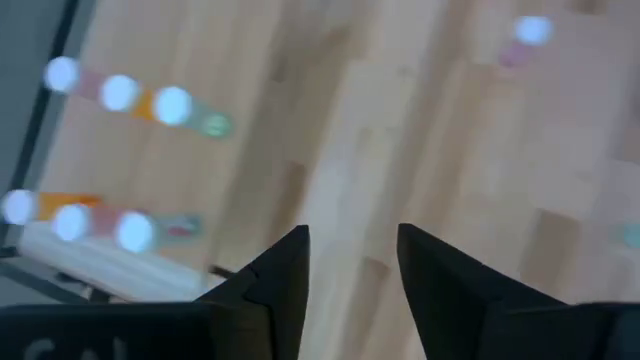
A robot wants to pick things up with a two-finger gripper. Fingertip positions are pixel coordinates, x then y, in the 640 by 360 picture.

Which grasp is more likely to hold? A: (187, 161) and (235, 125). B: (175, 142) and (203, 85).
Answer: B

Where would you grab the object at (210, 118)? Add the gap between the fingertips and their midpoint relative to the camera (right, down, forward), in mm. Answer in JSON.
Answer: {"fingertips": [[182, 144], [207, 88]], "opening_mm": 47, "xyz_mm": [-99, -51, 249]}

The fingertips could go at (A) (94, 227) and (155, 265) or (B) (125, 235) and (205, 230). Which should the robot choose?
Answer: B

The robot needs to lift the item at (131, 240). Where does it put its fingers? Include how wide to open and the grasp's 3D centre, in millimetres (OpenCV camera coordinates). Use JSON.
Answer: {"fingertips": [[162, 198], [165, 261]], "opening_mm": 48, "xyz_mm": [-122, 36, 248]}

